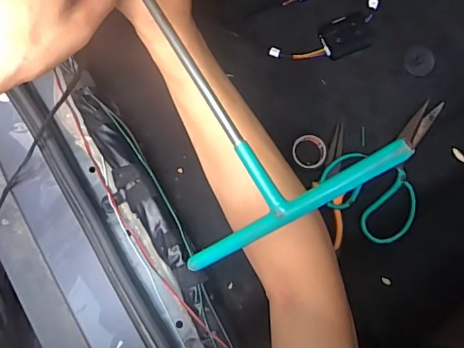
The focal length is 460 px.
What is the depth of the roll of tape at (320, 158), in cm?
59.7
